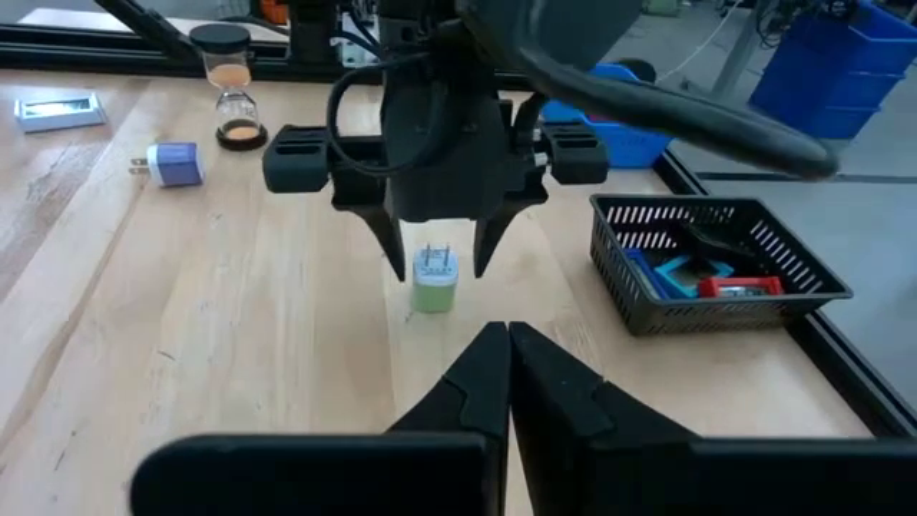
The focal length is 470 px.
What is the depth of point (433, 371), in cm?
28.9
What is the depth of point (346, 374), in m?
0.280
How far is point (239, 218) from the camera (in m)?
0.368
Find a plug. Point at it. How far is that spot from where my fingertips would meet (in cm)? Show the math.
Where the fingertips would meet: at (506, 338), depth ≈ 10.9 cm
Plug: at (434, 281), depth ≈ 30.3 cm
Ahead = object depth − fingertip depth = 30.3 − 10.9 = 19.4 cm
Right of the fingertips ≈ -2.7 cm
Down from the fingertips ≈ -0.4 cm
Distance = √(ahead² + right² + down²) = √(19.4² + (-2.7)² + (-0.4)²) = 19.6 cm
